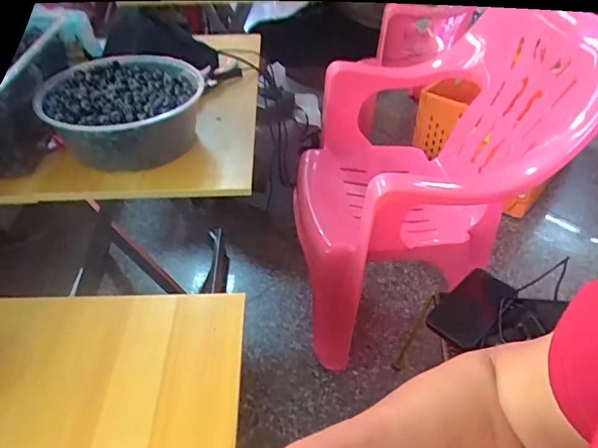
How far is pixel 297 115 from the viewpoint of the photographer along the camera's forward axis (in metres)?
1.376

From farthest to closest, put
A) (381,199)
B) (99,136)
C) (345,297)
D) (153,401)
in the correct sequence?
1. (345,297)
2. (381,199)
3. (99,136)
4. (153,401)

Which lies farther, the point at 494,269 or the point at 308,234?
the point at 494,269

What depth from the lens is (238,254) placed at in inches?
51.93

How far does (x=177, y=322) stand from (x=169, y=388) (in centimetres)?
7.6

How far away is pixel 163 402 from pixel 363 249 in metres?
0.494

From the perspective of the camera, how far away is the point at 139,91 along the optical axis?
2.383ft

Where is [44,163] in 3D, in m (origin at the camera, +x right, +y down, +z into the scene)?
(-0.388, -0.092, 0.738)

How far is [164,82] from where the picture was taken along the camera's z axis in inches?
30.63

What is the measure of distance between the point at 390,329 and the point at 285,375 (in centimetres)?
26.6

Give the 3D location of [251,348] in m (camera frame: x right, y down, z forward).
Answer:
(-0.110, 0.284, 1.104)

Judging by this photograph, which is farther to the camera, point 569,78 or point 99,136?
point 569,78

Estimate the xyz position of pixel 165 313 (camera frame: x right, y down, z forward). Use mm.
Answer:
(-144, 96, 520)

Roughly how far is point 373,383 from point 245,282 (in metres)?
0.408

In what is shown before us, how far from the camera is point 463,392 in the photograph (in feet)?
1.049

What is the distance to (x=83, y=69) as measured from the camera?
772 mm

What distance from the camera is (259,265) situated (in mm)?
1283

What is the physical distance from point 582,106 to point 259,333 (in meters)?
0.799

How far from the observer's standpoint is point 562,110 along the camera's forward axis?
81.8 centimetres

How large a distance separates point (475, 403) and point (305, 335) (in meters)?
0.819

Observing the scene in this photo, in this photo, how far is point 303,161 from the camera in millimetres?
1229

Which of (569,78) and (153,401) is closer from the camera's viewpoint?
(153,401)

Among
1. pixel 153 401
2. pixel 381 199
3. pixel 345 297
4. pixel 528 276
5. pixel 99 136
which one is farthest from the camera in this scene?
pixel 528 276
